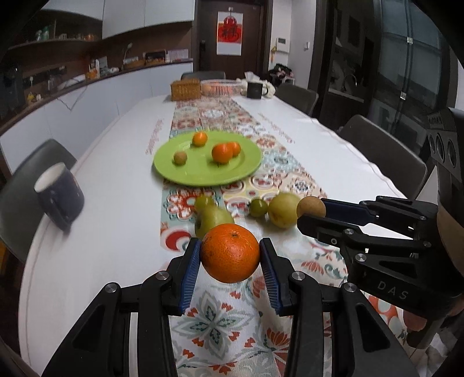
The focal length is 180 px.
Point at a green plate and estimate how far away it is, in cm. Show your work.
Location: (200, 170)
Opposite edges: (153, 162), (261, 155)
Size in the image = √((261 − 153)² + (162 − 155)²) = 108 px
Actual size ≈ 21.2 cm
Depth = focal length × actual size / size in the image = 180 × 21.2 / 108 = 35.3 cm
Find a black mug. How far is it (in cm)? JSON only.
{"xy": [253, 88], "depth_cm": 81.8}
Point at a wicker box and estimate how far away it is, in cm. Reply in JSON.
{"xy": [189, 88], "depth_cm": 76.9}
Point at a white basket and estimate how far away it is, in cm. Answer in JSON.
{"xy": [213, 88], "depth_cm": 84.1}
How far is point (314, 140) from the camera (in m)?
0.483
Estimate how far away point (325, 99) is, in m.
1.601
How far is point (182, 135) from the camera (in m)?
0.406
